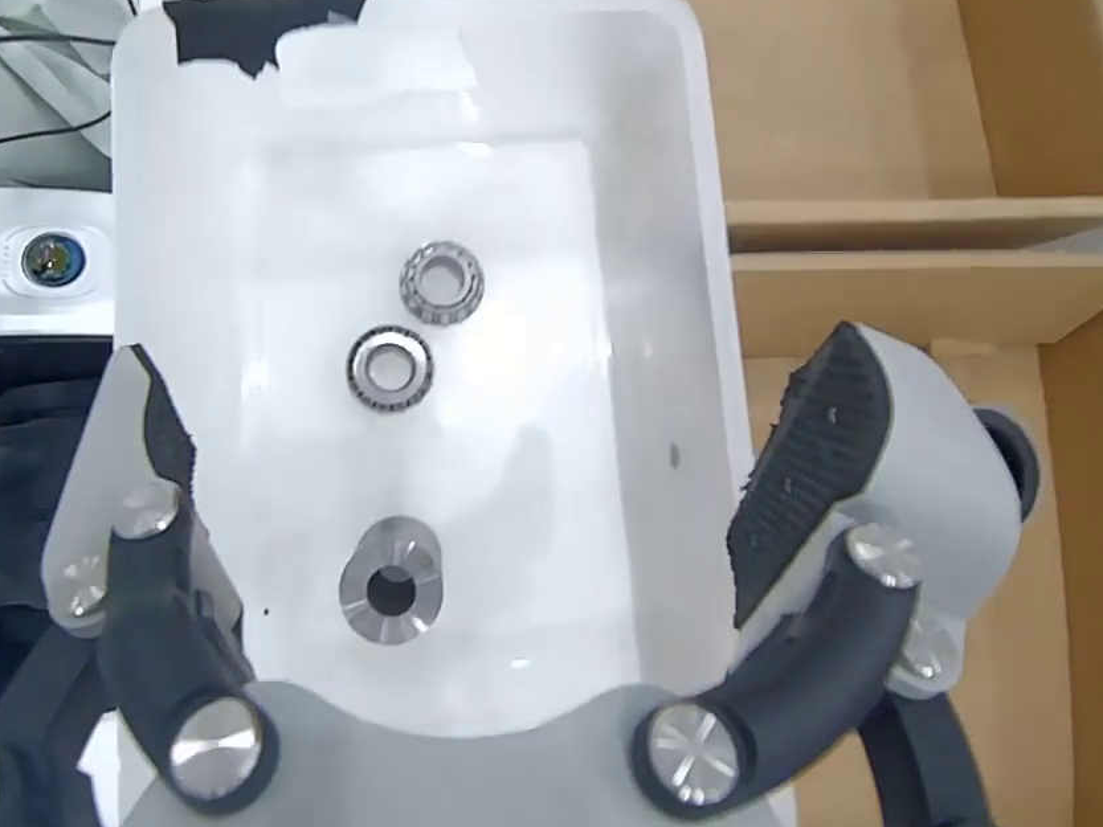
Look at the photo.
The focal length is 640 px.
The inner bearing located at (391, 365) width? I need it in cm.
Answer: 3.6
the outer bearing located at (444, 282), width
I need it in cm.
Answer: 3.7
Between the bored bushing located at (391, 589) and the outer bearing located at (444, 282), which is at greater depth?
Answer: outer bearing
